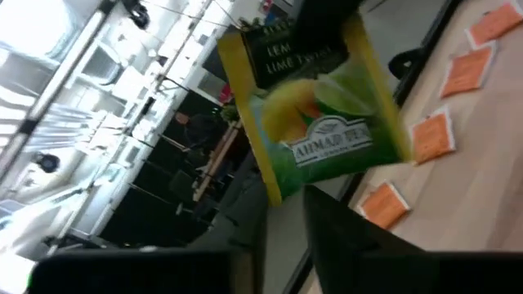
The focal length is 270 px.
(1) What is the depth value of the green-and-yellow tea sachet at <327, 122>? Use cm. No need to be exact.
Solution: About 11 centimetres.
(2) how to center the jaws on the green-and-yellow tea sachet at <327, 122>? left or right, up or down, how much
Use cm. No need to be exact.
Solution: Right by 2 centimetres / up by 3 centimetres.
